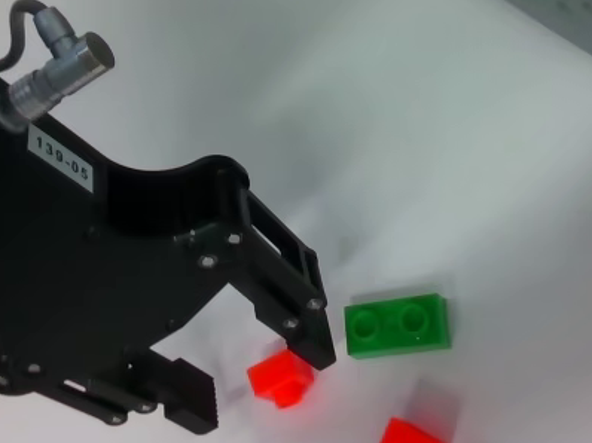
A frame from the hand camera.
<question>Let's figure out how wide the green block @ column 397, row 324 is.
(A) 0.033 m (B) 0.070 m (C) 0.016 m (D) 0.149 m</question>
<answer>(C)</answer>
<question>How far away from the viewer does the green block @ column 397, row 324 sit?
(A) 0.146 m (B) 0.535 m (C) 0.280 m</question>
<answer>(C)</answer>
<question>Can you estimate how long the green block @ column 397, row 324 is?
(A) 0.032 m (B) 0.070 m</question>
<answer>(A)</answer>
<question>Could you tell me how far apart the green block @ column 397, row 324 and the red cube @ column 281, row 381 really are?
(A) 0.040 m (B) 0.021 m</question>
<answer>(A)</answer>
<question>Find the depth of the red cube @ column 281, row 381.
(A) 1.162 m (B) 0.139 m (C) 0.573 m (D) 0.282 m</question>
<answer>(D)</answer>
